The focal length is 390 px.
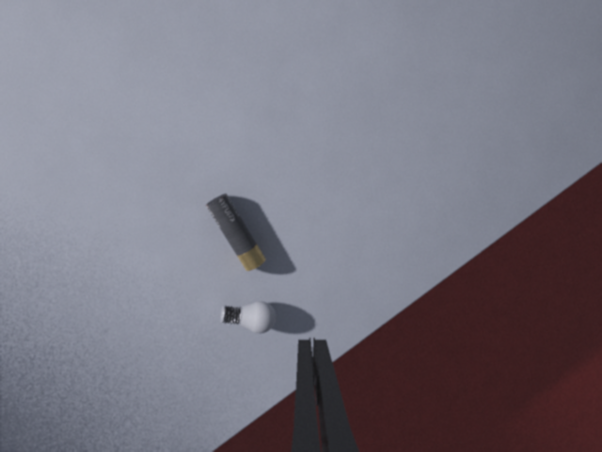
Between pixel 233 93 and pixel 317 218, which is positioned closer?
pixel 233 93

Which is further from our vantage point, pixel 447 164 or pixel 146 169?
pixel 447 164

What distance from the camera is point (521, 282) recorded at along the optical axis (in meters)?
1.490

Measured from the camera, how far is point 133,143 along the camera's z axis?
319 mm

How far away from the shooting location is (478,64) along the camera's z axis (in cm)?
38.7

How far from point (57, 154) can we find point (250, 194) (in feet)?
0.514

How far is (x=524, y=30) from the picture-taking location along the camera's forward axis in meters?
0.393

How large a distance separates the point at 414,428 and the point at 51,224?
1549mm

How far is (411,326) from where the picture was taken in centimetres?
139.5

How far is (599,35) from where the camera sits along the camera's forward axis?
16.46 inches

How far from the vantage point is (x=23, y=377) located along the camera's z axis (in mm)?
330

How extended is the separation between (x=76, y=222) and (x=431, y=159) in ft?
1.093

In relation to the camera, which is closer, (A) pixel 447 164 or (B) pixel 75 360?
(B) pixel 75 360

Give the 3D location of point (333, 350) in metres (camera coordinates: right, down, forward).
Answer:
(0.034, 0.131, 0.405)

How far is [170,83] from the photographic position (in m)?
0.318

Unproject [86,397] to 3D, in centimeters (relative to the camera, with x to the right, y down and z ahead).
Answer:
(-19.4, 15.5, 34.7)

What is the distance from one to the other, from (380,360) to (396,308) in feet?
3.494
